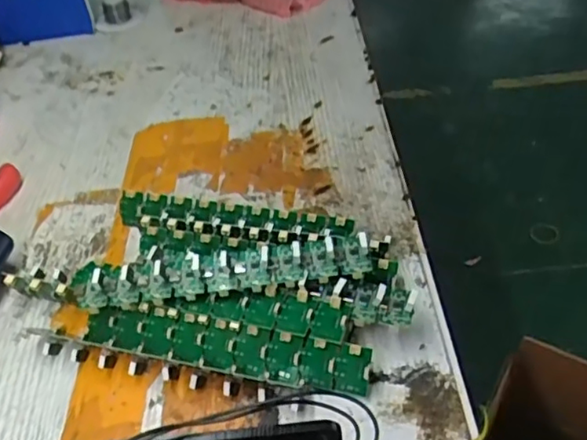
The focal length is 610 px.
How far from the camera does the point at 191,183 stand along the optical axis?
529mm

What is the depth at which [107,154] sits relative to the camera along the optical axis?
0.572 metres

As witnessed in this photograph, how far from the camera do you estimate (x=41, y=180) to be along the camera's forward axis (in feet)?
1.822

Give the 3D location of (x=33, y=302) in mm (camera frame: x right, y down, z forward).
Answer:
(-194, 61, 450)

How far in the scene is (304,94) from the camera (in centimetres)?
60.3

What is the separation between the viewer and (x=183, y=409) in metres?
0.377

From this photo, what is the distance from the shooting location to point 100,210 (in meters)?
0.518

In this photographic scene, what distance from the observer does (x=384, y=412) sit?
1.191 feet

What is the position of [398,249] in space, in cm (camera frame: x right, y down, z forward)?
(7.7, 2.2, 45.0)

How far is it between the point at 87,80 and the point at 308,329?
0.444 m

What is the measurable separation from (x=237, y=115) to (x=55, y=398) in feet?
1.025

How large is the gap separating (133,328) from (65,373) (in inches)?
2.10

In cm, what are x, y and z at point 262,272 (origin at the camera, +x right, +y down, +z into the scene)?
(-2.0, 3.4, 39.3)

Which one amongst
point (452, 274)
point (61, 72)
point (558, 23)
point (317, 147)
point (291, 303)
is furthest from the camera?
point (558, 23)

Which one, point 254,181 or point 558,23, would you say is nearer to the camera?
point 254,181

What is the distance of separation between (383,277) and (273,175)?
0.516ft

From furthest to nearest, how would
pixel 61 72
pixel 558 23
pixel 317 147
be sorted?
1. pixel 558 23
2. pixel 61 72
3. pixel 317 147

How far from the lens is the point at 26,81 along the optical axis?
68.4 cm

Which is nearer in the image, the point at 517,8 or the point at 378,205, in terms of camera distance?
the point at 378,205

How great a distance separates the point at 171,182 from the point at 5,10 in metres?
0.368

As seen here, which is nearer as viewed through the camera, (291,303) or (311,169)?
(291,303)

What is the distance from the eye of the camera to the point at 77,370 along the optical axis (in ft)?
1.317

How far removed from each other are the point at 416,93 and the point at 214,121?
49.55 inches
